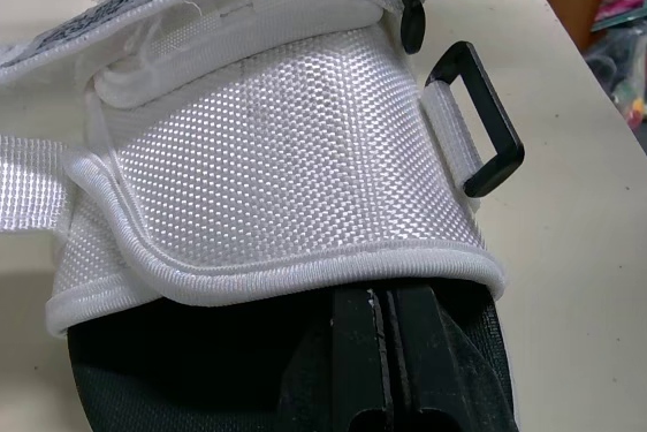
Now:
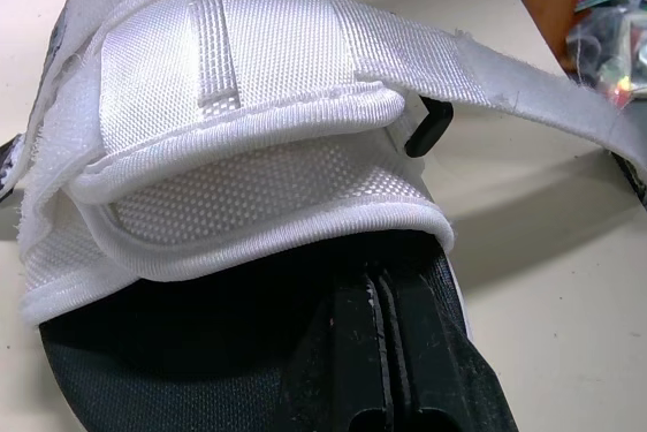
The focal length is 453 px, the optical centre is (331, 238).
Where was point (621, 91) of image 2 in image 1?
[635, 113]
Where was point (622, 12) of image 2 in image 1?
[638, 33]
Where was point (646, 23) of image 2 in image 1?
out of view
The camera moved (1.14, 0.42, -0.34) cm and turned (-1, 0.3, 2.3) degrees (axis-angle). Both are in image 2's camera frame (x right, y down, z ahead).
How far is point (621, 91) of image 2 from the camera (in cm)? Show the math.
Match in image 1: (635, 113)
Lens distortion: small
With the camera's turn undone = (635, 113) rotated by (1, -0.3, -2.3) degrees = (628, 93)
Parallax in x = 628 - 621 = 7 px, too small to triangulate
Depth by eye: about 100.9 cm
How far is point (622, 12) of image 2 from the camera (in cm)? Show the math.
Match in image 1: (638, 33)
Lens distortion: small
With the camera's turn undone = (638, 33) rotated by (1, -0.3, -2.3) degrees = (628, 12)
Parallax in x = 628 - 622 = 6 px, too small to triangulate
Depth by eye: about 100.5 cm
